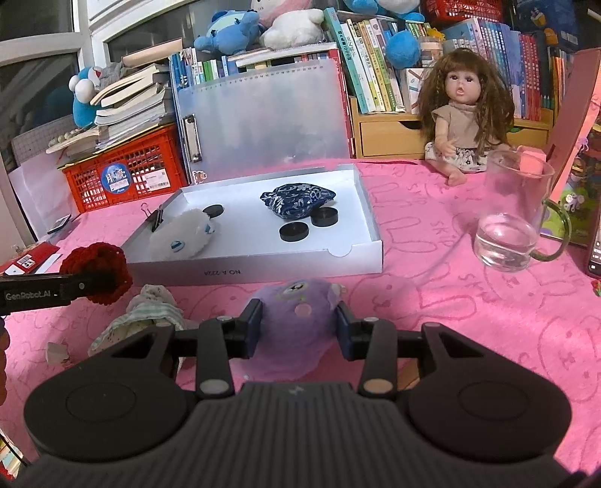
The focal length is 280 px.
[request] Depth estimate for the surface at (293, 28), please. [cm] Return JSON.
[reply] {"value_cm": 46}
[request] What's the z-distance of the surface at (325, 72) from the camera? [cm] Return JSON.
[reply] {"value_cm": 45}
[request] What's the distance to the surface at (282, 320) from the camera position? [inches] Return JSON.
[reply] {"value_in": 5}
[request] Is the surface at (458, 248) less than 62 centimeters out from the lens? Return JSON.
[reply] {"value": true}
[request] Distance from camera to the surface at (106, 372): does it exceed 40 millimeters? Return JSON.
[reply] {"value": true}
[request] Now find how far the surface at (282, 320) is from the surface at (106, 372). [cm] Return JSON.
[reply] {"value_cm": 8}
